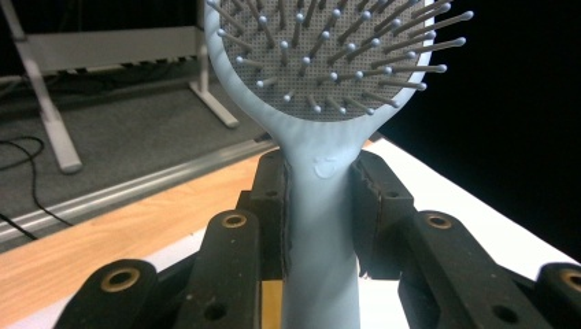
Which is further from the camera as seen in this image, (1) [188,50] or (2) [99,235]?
(1) [188,50]

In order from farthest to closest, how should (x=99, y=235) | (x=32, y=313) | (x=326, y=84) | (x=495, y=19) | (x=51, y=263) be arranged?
(x=495, y=19) > (x=99, y=235) > (x=51, y=263) > (x=32, y=313) > (x=326, y=84)

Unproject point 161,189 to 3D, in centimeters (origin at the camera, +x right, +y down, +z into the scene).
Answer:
(-53.2, 10.3, 121.8)

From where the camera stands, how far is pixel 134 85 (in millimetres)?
1766

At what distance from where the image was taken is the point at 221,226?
0.223 ft

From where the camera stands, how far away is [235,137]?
154.9 cm

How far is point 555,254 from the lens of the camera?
16.51 inches

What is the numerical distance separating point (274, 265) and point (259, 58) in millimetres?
57

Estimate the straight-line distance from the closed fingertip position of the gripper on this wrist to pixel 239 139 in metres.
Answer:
1.468

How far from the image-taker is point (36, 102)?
4.910 ft

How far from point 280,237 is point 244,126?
1.599m

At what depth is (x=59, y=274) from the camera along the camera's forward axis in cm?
30.4

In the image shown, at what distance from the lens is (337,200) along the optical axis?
9.0 centimetres

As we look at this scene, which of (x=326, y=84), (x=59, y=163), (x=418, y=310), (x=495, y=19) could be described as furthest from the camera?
(x=59, y=163)

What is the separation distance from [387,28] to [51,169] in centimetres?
149.4

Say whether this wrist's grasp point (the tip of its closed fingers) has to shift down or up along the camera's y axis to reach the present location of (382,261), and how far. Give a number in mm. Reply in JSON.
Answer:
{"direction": "down", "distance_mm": 18}

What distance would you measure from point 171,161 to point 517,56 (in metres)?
1.276

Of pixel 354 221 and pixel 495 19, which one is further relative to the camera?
pixel 495 19

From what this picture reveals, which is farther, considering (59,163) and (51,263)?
(59,163)

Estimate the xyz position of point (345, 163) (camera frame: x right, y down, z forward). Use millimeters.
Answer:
(17, 0, 89)

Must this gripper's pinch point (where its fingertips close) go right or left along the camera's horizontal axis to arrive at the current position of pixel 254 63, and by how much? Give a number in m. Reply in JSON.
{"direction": "left", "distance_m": 0.020}

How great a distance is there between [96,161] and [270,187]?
1449mm

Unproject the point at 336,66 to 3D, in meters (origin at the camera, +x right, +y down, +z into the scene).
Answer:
(0.013, -0.028, 0.083)

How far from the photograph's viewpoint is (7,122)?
1.353 m

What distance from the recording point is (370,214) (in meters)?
0.077

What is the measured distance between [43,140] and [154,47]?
0.658m

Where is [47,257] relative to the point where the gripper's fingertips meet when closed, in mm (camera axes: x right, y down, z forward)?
(-270, 91, 202)
